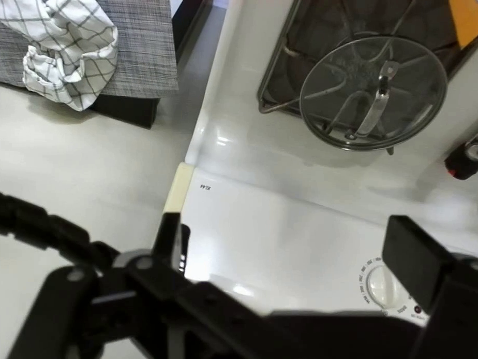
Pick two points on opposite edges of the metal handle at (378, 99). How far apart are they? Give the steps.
Actual size ≈ 9.8 cm
Opposite edges: (364, 136), (394, 61)
Size in pixels = √((394 − 364)² + (136 − 61)²) = 81 px
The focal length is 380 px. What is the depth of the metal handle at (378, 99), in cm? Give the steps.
Depth = focal length × actual size ÷ size in pixels = 380 × 9.8 ÷ 81 = 46.0 cm
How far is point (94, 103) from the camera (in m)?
0.839
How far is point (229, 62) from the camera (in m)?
0.513
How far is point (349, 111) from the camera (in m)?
0.497
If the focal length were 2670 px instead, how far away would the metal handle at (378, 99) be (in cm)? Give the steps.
Depth = focal length × actual size ÷ size in pixels = 2670 × 9.8 ÷ 81 = 323.0 cm
